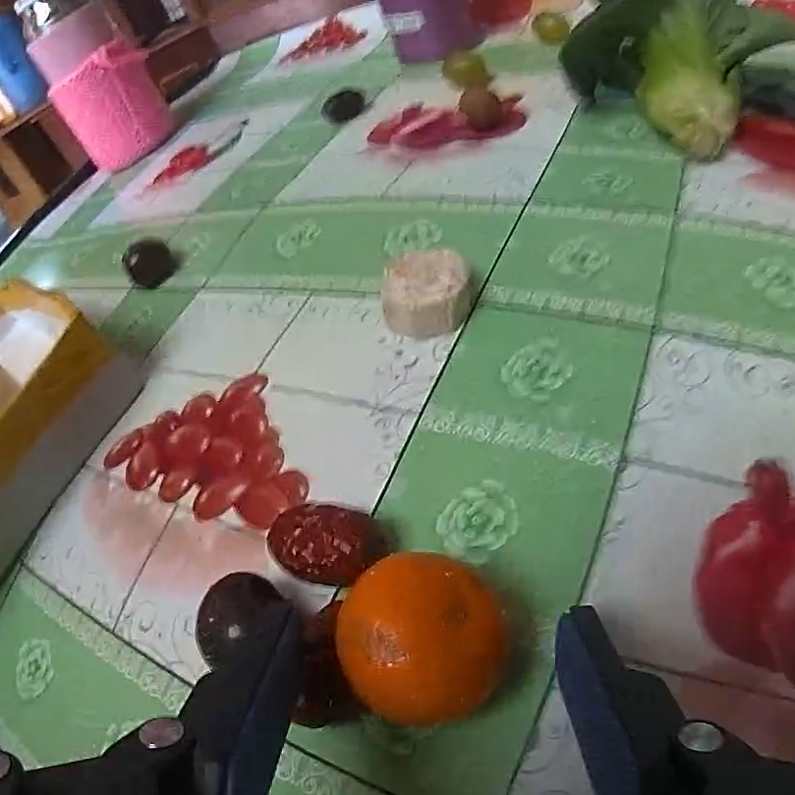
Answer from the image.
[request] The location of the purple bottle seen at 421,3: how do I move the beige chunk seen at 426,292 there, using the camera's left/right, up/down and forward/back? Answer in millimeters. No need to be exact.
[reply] 3 mm to the left, 247 mm up and 130 mm forward.
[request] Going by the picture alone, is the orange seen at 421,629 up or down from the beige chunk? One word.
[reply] Down.
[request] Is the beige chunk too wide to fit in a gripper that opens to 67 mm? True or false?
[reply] False.
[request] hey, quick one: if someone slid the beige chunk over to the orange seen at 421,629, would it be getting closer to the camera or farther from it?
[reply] Closer.
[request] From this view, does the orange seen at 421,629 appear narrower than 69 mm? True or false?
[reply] True.
